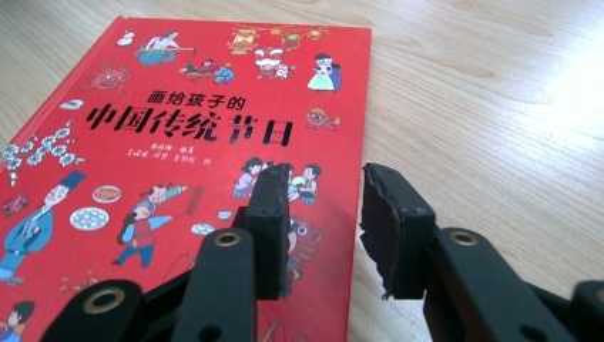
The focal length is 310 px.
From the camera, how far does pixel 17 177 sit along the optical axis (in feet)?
0.47

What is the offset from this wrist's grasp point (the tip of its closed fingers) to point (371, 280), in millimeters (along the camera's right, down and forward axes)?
(18, 36, 7)

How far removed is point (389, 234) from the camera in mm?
76

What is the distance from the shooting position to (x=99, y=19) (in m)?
0.24

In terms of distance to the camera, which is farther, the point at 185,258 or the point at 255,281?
the point at 185,258

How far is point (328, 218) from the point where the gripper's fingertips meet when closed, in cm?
1.7

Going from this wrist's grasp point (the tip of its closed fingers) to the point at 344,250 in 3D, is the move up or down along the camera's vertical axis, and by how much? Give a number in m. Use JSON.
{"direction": "down", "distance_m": 0.023}

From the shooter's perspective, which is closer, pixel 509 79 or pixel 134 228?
pixel 134 228

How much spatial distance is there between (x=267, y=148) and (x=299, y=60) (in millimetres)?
65

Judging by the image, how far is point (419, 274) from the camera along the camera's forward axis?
0.07m

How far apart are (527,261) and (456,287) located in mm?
89

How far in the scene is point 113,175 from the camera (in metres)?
0.14

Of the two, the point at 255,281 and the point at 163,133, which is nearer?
the point at 255,281

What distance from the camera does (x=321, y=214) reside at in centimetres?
12.5

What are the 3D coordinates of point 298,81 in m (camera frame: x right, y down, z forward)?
(-0.002, -0.048, 0.168)

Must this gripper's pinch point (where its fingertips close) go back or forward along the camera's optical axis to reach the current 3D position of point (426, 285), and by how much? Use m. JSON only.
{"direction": "back", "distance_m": 0.040}

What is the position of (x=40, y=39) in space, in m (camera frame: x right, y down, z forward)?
(-0.192, -0.097, 0.227)

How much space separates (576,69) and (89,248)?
0.26 m

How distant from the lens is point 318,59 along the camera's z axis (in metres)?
0.18

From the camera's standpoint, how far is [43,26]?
0.771 feet

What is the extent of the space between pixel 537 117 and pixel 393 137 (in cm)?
7.6

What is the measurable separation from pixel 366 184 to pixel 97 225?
0.11m

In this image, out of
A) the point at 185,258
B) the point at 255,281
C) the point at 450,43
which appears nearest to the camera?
the point at 255,281

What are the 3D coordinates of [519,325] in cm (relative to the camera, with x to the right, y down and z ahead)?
(3.3, 2.3, 4.6)

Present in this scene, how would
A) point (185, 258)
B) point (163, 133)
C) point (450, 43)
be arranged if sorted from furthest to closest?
point (450, 43) > point (163, 133) > point (185, 258)

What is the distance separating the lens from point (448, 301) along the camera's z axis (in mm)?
63
